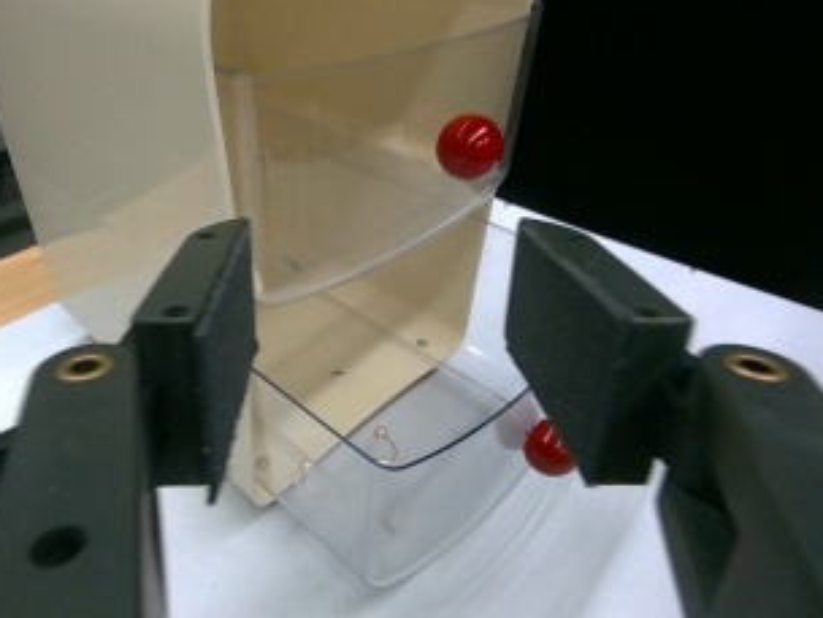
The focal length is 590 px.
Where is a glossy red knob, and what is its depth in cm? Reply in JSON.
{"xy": [469, 142], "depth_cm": 14.6}
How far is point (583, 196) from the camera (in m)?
0.633
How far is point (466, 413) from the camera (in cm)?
25.8
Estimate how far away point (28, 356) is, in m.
0.283
